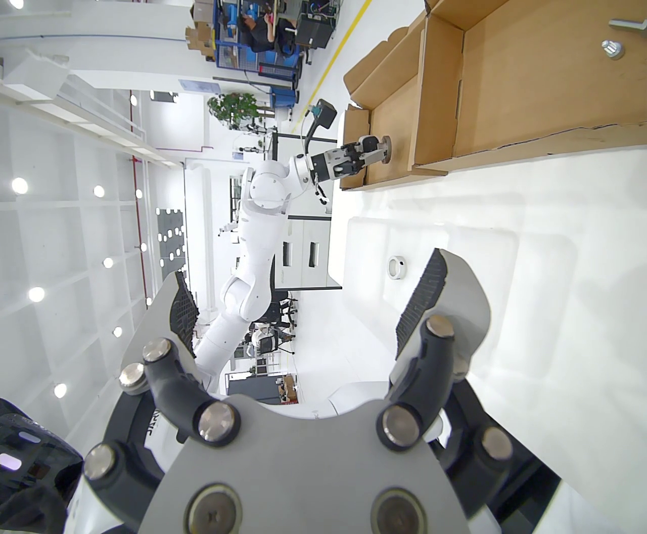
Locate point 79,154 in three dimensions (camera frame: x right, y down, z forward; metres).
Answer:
(-3.958, -1.816, 3.996)

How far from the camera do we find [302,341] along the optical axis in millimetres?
4430

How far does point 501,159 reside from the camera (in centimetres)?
26.3

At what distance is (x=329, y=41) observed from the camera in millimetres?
3098

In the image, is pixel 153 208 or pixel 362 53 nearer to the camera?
pixel 362 53

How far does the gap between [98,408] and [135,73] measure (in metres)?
5.816

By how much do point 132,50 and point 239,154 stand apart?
2.650 m

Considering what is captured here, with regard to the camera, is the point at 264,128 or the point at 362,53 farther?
the point at 264,128

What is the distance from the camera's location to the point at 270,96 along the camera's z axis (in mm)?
4314

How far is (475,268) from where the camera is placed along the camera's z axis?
327 mm

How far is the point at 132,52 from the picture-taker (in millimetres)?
3363

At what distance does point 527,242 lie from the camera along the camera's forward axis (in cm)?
25.8

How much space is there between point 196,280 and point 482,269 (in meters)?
6.577

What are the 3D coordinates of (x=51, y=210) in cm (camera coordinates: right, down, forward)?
(-392.9, -74.9, 351.7)

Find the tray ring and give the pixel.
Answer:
[395, 267]

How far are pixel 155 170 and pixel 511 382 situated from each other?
700.9cm

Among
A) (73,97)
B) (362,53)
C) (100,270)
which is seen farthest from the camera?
(100,270)

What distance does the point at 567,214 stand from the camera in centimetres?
21.8
